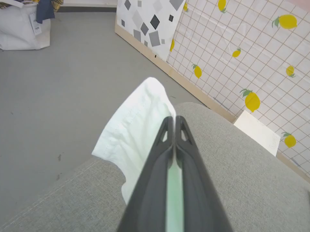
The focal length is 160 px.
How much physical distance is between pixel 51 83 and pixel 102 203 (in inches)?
32.79

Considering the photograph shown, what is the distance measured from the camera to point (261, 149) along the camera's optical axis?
1.139 feet

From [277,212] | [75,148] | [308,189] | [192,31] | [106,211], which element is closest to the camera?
[106,211]

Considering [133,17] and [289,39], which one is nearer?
[289,39]

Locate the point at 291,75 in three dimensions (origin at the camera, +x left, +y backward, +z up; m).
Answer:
(-0.584, -0.618, 0.175)

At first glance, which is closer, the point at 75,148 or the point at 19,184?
the point at 19,184

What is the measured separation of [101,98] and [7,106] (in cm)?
38.5

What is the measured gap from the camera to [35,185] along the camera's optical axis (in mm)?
542

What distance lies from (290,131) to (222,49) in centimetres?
52.7

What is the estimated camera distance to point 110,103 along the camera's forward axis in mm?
849

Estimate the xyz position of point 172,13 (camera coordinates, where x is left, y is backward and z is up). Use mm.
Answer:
(-99, -878, 592)

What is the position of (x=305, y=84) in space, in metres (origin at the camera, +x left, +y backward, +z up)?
(-0.628, -0.597, 0.132)

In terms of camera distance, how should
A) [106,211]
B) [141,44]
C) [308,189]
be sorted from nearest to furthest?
[106,211]
[308,189]
[141,44]

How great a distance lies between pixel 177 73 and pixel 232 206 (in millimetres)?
917

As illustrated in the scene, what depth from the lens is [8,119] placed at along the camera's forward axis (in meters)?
0.666

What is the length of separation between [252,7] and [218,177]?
0.731 meters

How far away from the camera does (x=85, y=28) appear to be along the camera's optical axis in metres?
1.276

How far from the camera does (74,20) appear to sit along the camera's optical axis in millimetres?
1311

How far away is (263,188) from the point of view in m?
0.268

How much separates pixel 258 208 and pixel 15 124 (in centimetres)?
84.3

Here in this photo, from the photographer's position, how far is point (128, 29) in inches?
46.84

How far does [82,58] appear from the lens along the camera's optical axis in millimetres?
1028

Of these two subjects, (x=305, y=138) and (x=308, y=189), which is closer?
(x=308, y=189)
